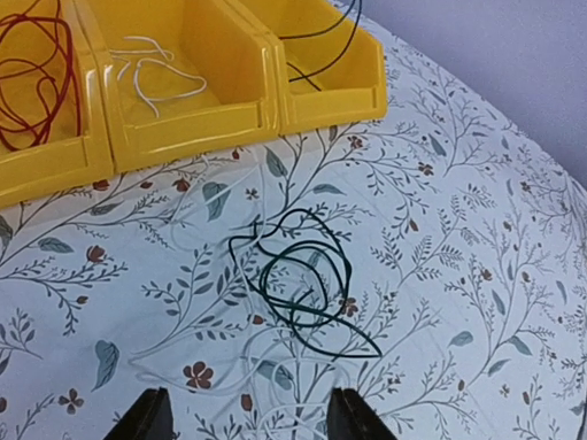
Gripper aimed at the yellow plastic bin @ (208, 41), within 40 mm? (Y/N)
N
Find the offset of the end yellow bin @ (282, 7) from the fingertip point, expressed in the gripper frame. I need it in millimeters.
right 34 mm, then up 117 mm, then forward 377 mm
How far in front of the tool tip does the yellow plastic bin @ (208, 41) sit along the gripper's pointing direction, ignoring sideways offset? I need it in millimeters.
279 mm
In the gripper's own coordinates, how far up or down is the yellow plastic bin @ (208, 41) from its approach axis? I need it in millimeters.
up 81 mm
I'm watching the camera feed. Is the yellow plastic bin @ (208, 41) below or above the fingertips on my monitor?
above
